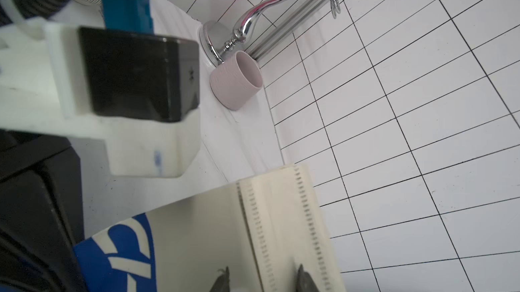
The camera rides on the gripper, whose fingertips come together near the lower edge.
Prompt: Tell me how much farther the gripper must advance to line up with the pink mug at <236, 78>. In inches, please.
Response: 17.0

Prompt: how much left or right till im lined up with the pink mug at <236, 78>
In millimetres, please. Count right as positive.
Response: -63

